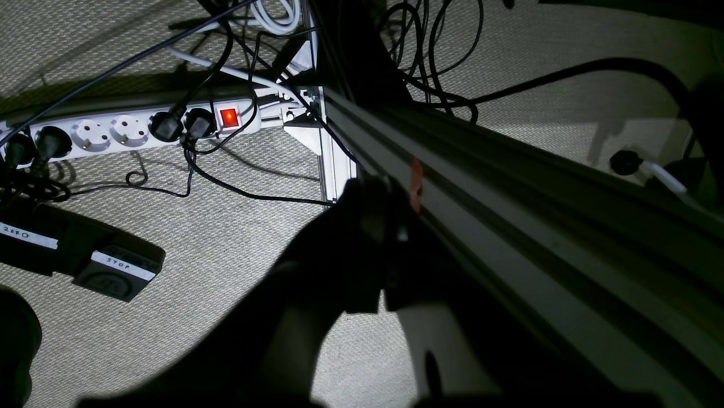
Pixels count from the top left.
Judging from the image, how far is the spot at 250,139 from the white power strip @ 130,131 (centimetres)? Return JSON.
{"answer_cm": 17.5}
Could you figure out which of the spot at 250,139 and the white power strip @ 130,131 is farther away? Return JSON.
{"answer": "spot at 250,139"}
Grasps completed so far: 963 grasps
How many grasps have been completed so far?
So far, 963 grasps have been completed.
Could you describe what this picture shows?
A dim view of a grey textured surface with a white power strip, tangled cables, black labelled boxes and a long grooved rail running diagonally.
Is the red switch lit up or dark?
Lit up
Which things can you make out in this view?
Power strip, cables, plugs, black adapters, metal rails
Where along the depth axis is the spot at 108,83, counting from the camera (centimetres)? Return JSON.
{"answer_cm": 45.1}
